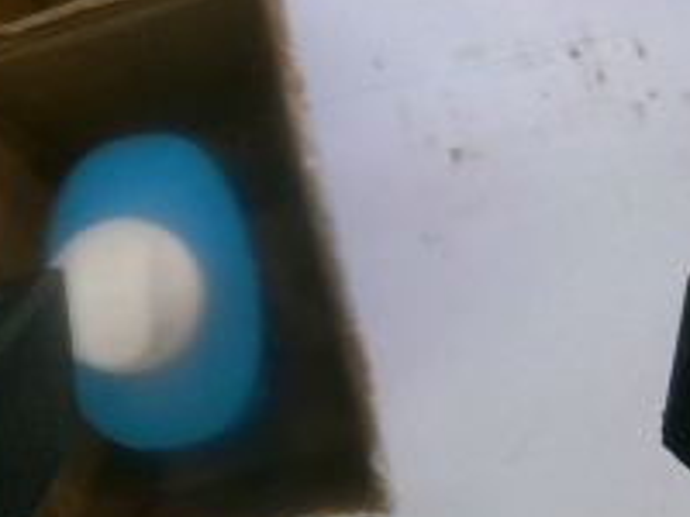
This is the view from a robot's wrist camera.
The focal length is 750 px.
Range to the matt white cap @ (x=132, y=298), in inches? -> From the viewpoint of this photo, the matt white cap @ (x=132, y=298) is 5.8 inches away.
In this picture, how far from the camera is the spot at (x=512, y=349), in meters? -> The spot at (x=512, y=349) has a depth from the camera of 0.352 meters.
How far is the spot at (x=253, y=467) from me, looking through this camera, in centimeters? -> From the lens, the spot at (x=253, y=467) is about 32.9 centimeters away.
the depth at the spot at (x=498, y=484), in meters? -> The spot at (x=498, y=484) appears at a camera distance of 0.346 meters.
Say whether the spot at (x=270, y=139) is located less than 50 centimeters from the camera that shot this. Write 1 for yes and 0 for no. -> 1
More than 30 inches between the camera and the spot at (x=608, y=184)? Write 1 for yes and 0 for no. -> 0
